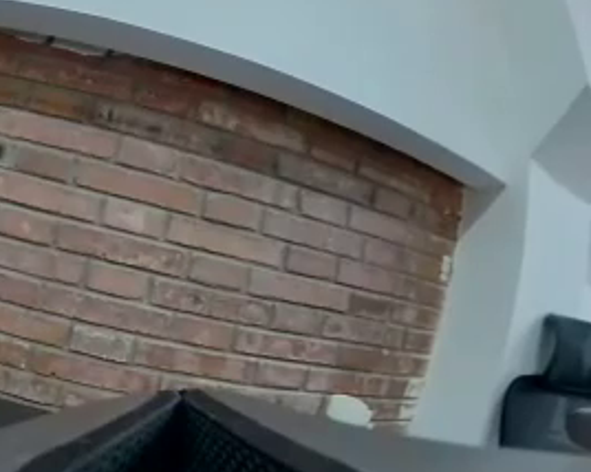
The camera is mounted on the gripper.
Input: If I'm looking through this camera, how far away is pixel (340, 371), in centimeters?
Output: Approximately 73.6 cm.
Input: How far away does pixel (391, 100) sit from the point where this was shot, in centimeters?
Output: Approximately 61.5 cm.
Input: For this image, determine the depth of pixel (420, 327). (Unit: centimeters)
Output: Approximately 84.4 cm.
